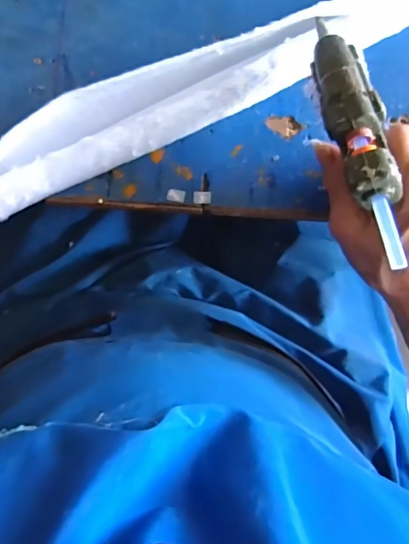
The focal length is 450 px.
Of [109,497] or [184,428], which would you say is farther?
[184,428]

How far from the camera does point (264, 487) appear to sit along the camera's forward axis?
188 millimetres

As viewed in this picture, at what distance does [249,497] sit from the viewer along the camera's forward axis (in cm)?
18.6

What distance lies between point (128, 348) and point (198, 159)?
0.453ft

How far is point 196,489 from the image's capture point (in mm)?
198

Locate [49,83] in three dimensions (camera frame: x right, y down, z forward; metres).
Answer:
(-0.110, -0.135, 0.298)

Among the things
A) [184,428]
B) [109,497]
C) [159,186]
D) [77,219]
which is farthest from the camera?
[77,219]

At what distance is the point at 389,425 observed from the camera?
1.295ft

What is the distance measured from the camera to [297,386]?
1.054ft

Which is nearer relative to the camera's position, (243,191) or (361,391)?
(243,191)

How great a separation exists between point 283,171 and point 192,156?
67 mm

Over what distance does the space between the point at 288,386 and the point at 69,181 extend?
0.657 ft

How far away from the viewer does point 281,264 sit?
0.391m

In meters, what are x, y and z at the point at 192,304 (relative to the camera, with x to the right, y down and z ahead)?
(-0.010, 0.025, 0.360)

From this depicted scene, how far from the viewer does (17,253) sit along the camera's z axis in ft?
1.304

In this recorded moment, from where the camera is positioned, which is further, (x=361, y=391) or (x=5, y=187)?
(x=361, y=391)

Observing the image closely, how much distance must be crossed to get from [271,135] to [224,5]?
10.0 centimetres

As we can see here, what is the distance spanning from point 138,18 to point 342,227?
0.203 meters

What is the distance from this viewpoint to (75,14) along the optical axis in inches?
11.52

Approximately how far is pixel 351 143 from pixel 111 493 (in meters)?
0.206

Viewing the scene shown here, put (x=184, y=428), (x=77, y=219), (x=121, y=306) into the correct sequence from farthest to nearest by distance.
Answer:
1. (x=77, y=219)
2. (x=121, y=306)
3. (x=184, y=428)

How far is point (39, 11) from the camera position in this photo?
29.0 centimetres

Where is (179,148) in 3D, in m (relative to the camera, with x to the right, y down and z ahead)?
(-0.018, -0.088, 0.310)
